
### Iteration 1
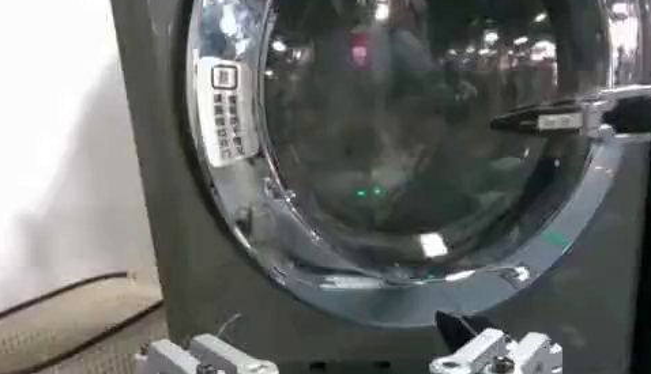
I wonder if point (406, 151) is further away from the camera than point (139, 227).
no
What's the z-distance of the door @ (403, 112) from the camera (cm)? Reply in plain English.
Along the camera's viewing axis, the door @ (403, 112) is 56.4cm out.
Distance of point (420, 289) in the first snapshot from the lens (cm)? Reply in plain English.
As far as I can tell, point (420, 289) in the first snapshot is 52.7cm from the camera.
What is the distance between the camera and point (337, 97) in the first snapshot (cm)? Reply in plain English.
Along the camera's viewing axis, point (337, 97) in the first snapshot is 54.5cm out.

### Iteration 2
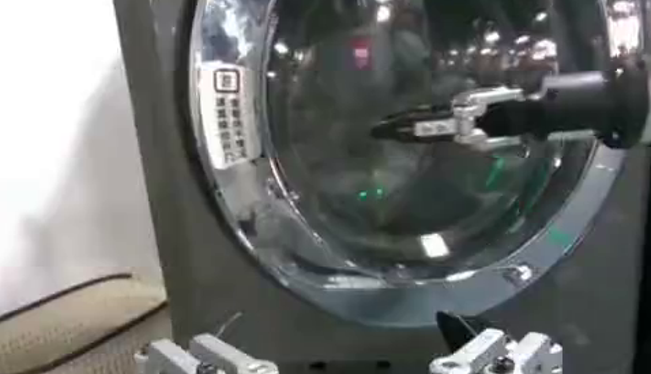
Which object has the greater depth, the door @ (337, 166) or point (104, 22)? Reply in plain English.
Of the door @ (337, 166) and point (104, 22), the more remote from the camera is point (104, 22).
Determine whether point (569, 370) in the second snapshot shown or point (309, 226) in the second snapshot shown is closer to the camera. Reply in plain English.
Comparing point (569, 370) in the second snapshot shown with point (309, 226) in the second snapshot shown, the nearer to the camera is point (309, 226) in the second snapshot shown.

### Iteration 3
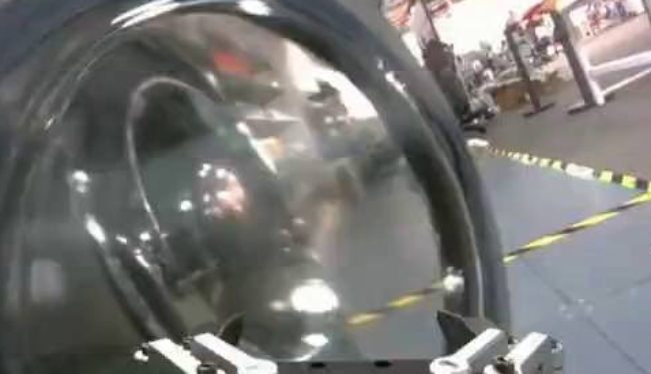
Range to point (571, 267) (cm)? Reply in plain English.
The camera is separated from point (571, 267) by 131.1cm.
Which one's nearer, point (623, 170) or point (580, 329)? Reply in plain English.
Of the two, point (623, 170) and point (580, 329), the one nearest the camera is point (580, 329).
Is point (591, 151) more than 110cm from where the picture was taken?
yes

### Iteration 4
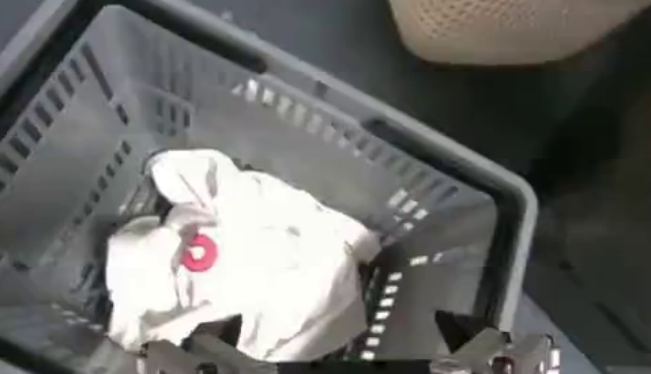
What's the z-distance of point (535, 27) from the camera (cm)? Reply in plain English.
From the viewpoint of this photo, point (535, 27) is 57.8cm away.
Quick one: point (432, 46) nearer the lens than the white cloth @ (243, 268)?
no
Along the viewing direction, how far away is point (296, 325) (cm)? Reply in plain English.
The camera's distance to point (296, 325) comes out to 50.3cm.
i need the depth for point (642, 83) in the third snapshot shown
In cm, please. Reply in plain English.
Seen from the camera, point (642, 83) in the third snapshot shown lies at a depth of 354.4cm.
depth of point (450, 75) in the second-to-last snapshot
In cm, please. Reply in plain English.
In camera coordinates, point (450, 75) in the second-to-last snapshot has a depth of 558.9cm.
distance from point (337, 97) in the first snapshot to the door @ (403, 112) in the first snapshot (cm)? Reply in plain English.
A string stretched from point (337, 97) in the first snapshot to the door @ (403, 112) in the first snapshot would measure 8.6cm.
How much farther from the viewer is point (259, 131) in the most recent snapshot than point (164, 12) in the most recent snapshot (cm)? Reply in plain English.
Relative to the camera, point (259, 131) in the most recent snapshot is deeper than point (164, 12) in the most recent snapshot by 8.6cm.
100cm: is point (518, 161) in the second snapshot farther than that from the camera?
no
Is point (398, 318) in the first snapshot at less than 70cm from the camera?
yes
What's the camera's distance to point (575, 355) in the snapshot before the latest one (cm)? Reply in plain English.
From the lens, point (575, 355) in the snapshot before the latest one is about 92.5cm away.
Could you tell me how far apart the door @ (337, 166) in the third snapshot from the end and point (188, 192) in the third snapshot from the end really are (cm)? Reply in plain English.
The distance separating the door @ (337, 166) in the third snapshot from the end and point (188, 192) in the third snapshot from the end is roughly 17.7cm.
